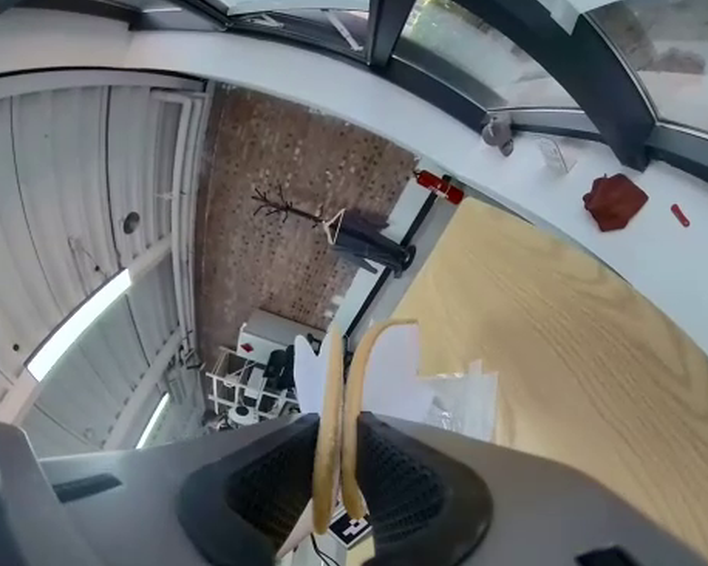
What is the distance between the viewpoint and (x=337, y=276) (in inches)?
118.88

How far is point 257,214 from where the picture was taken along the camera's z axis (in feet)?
8.473

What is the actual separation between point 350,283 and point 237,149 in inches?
82.15

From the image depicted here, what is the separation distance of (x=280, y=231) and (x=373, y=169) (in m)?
1.273

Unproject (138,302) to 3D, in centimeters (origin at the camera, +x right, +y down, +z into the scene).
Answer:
(-277.4, 20.5, 232.4)

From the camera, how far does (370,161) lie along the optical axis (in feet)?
7.362

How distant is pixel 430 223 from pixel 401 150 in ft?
2.579

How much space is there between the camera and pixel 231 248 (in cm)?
282.4

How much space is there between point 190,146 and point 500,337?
280.9 centimetres

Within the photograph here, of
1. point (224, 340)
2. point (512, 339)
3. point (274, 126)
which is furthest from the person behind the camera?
point (224, 340)

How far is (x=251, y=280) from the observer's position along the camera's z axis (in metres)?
3.098

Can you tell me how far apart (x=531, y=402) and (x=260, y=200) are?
258.4 centimetres

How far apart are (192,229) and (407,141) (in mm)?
2727

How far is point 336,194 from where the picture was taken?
244.6 cm

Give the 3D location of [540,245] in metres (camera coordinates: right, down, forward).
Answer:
(0.222, -0.048, 0.240)

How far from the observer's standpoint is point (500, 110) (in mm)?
924

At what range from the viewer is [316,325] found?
11.528 feet

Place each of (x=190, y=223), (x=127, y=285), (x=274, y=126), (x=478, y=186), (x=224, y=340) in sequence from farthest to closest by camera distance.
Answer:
(x=224, y=340), (x=190, y=223), (x=274, y=126), (x=127, y=285), (x=478, y=186)

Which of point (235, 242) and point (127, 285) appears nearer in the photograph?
point (127, 285)

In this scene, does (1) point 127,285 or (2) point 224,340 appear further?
(2) point 224,340

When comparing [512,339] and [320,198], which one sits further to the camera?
[320,198]

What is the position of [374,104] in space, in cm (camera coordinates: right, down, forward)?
(11.7, -92.6, 106.2)

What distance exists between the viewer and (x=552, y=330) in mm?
191
